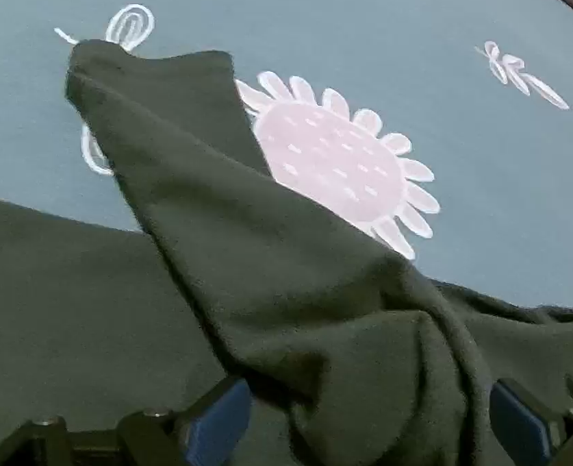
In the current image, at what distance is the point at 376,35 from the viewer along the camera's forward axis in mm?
410

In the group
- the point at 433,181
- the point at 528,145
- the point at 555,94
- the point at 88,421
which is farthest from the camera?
the point at 555,94

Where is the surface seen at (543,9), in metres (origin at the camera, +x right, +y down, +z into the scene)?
(0.389, -0.363, 0.681)

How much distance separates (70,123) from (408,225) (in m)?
0.200

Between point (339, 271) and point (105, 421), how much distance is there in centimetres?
11.2

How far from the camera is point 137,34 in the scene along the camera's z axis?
30.3 centimetres

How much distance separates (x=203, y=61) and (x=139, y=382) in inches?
7.45

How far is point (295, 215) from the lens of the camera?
8.59 inches

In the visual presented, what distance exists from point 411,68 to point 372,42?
39 millimetres

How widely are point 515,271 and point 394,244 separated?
0.094m

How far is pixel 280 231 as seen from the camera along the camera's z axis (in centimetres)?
21.7

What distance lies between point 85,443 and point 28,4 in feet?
1.000

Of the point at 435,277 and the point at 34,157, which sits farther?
the point at 435,277

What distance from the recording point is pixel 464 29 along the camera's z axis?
49.5cm

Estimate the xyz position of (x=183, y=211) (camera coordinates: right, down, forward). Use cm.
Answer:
(-4.6, -1.0, 22.6)

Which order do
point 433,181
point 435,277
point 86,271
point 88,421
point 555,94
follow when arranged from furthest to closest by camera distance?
1. point 555,94
2. point 433,181
3. point 435,277
4. point 86,271
5. point 88,421

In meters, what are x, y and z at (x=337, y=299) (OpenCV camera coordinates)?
(0.020, 0.027, 0.205)

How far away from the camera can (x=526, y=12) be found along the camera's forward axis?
2.061 ft

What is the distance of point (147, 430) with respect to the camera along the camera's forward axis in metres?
0.093

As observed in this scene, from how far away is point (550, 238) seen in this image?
1.138ft

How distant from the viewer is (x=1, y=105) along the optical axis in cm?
23.8

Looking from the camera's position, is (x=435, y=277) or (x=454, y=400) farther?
(x=435, y=277)

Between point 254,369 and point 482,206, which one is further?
point 482,206
